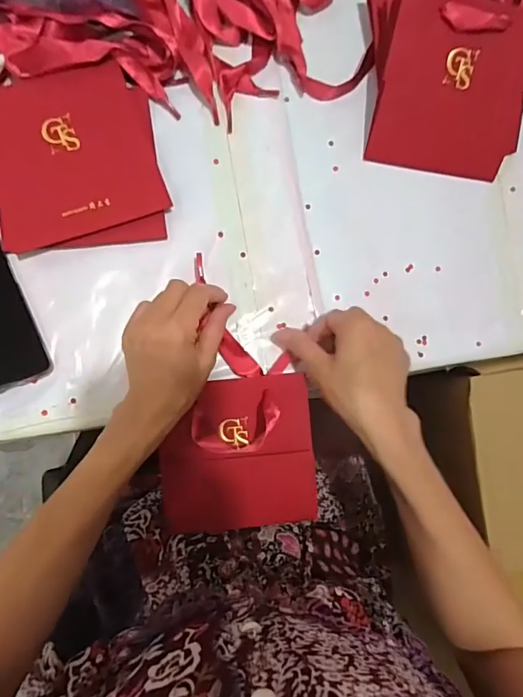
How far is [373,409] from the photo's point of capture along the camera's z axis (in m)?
0.356

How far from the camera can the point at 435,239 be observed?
47.7 cm

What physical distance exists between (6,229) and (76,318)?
0.092 m

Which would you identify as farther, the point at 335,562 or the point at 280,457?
the point at 335,562

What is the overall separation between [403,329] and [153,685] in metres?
0.360

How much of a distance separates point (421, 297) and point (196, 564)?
13.15 inches

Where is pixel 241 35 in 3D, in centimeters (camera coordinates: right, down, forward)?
(-1.9, -29.7, 45.7)

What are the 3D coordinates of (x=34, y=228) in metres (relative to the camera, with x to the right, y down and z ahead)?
(-0.193, -0.102, 0.398)

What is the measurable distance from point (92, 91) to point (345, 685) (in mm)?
479

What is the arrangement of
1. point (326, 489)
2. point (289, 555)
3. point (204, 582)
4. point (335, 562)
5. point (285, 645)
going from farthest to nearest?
point (326, 489) → point (335, 562) → point (289, 555) → point (204, 582) → point (285, 645)

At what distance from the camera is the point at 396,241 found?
470 mm

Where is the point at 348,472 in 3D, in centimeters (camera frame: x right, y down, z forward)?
(10.3, 14.8, 54.5)

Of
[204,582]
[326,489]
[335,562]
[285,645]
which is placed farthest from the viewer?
[326,489]

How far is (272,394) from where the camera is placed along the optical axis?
417 mm

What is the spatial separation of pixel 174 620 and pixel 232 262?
300mm

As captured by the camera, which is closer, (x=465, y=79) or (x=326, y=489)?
(x=465, y=79)

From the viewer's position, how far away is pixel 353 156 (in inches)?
18.48

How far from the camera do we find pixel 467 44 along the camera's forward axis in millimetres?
440

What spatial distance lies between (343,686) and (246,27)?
524mm

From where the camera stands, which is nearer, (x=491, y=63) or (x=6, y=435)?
(x=6, y=435)

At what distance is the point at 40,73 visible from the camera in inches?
16.11

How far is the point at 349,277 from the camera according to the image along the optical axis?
1.504 feet

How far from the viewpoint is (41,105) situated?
1.336 feet
